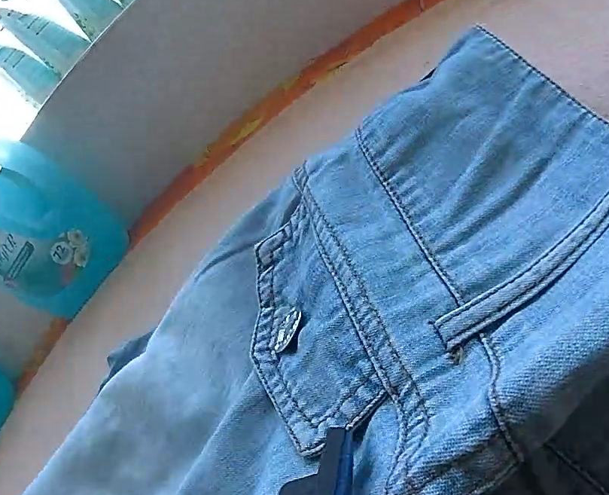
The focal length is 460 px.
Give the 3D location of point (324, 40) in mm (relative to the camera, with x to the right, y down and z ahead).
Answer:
(15, -221, 455)

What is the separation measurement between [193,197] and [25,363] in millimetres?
410

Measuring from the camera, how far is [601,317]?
80 mm

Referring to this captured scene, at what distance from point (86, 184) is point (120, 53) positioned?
0.505 ft

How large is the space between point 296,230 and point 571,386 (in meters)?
0.14

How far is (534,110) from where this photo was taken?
15.1 centimetres

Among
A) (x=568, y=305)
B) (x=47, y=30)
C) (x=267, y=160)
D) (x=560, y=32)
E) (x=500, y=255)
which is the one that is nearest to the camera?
(x=568, y=305)

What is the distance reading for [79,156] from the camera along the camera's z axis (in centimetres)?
46.8

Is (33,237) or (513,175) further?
(33,237)

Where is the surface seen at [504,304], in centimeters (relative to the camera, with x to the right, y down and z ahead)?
(5.2, 1.4, 11.2)

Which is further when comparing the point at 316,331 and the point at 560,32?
the point at 560,32

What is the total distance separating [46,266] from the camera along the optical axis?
1.478ft

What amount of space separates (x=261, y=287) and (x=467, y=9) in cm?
30.2

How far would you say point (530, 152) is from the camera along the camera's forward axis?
14.3 centimetres

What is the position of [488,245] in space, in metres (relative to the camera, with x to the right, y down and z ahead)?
(0.055, -0.002, 0.130)

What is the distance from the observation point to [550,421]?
8.0 centimetres

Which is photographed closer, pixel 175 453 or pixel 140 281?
pixel 175 453

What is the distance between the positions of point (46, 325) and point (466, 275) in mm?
613

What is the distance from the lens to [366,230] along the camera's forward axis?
0.16 metres

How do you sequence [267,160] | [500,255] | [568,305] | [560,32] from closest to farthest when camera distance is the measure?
[568,305] → [500,255] → [560,32] → [267,160]

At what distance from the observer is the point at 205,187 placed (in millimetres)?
421

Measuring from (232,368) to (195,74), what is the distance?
1.201ft

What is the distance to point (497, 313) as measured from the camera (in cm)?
11.2
